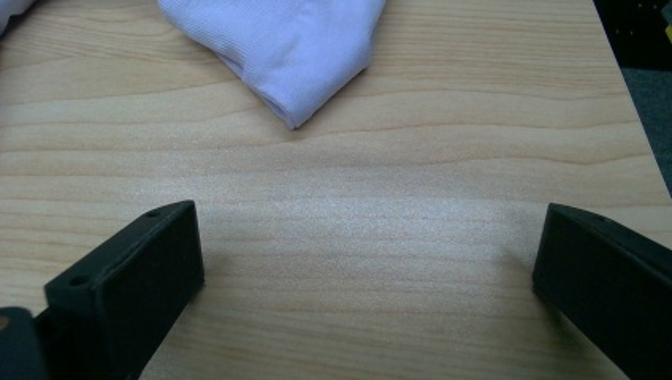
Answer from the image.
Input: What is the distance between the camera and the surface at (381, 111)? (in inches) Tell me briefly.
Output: The camera sees the surface at (381, 111) at a depth of 4.8 in.
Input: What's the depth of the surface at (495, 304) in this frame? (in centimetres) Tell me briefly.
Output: The camera sees the surface at (495, 304) at a depth of 9.2 cm.
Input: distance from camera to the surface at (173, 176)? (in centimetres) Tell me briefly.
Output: The distance from the camera to the surface at (173, 176) is 11.1 cm.
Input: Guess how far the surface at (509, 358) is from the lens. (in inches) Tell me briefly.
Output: The distance between the lens and the surface at (509, 358) is 3.4 in.
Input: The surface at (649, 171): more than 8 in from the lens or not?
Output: No
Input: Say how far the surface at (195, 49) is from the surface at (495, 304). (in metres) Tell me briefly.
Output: A string stretched from the surface at (195, 49) to the surface at (495, 304) would measure 0.139 m.
